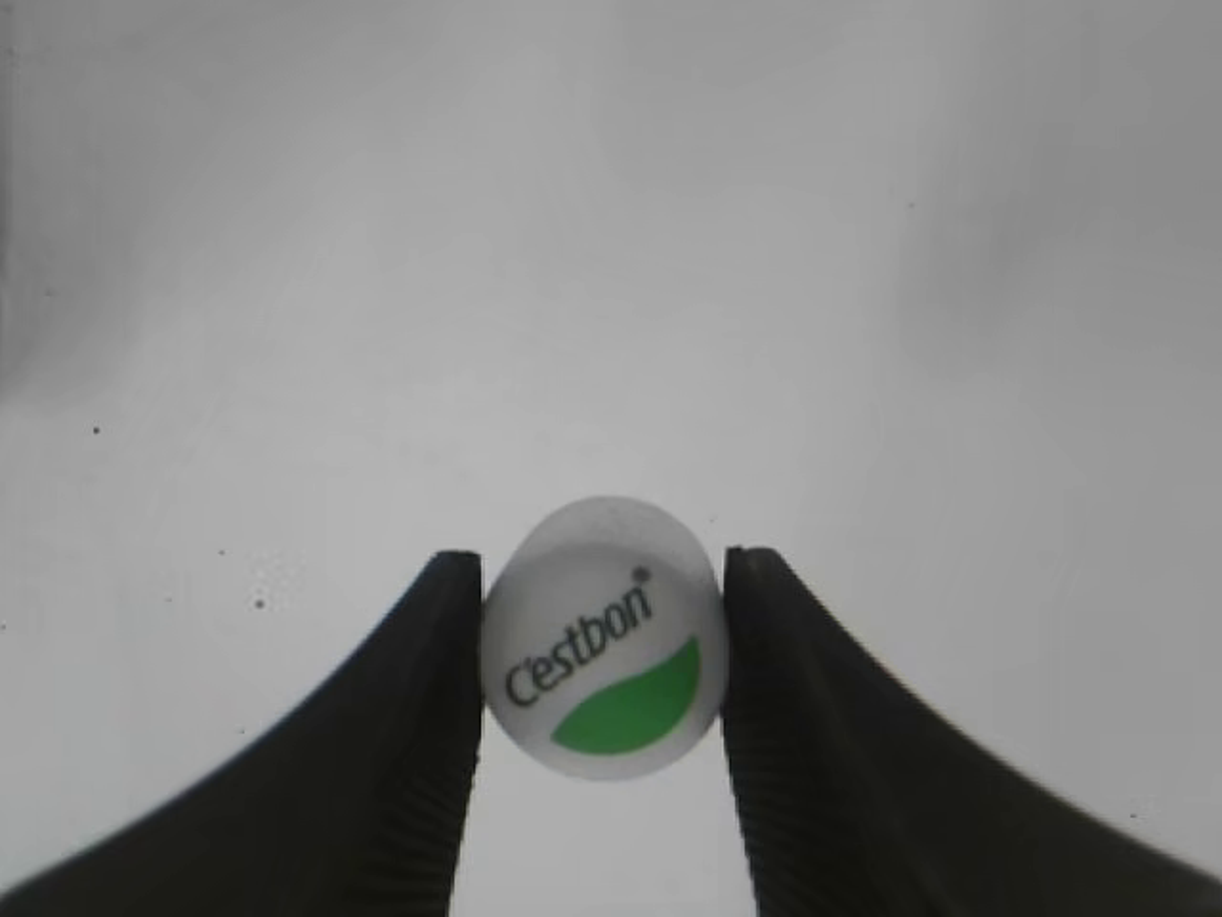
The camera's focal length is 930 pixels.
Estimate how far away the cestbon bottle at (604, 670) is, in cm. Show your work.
Physical size ~ 3.3 cm
Endpoints: (604, 497), (604, 778)
Size in pixels = 778 - 497 = 281 px
Distance from the camera = focal length * physical size / size in pixels = 930 * 3.3 / 281 = 10.9 cm
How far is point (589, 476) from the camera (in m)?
0.220
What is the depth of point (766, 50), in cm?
19.3
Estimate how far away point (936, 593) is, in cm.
22.8
